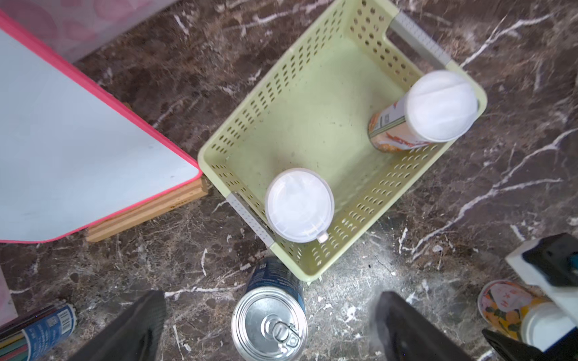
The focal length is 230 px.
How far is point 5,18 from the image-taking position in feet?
0.322

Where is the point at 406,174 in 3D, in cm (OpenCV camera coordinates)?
(14.4, -0.8, 29.6)

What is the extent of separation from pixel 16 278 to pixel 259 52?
1.874 feet

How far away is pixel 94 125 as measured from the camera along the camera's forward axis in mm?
169

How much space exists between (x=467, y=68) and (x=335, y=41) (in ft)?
0.647

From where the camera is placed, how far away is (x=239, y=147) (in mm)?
359

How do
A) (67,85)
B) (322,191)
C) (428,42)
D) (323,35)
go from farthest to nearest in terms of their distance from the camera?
(323,35) → (428,42) → (322,191) → (67,85)

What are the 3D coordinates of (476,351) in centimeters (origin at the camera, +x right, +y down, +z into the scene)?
(27.2, 23.3, 36.0)

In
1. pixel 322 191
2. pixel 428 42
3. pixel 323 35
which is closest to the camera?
pixel 322 191

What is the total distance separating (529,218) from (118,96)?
66.4 cm

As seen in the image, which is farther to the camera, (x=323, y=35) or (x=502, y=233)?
(x=502, y=233)

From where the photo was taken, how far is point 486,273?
0.359m

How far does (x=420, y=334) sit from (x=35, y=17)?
21.98 inches

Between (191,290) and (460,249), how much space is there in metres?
0.420

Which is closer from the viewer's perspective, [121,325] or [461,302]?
[121,325]

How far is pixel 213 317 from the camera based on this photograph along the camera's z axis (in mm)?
364

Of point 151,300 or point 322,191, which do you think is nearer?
point 151,300

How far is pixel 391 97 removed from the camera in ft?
1.160

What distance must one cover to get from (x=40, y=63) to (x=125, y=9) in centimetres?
34.5

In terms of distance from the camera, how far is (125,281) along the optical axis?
365mm

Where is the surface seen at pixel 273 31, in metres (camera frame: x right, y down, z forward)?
(-0.027, -0.226, 0.357)

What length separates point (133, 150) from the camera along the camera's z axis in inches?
8.38

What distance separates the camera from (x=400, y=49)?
352mm
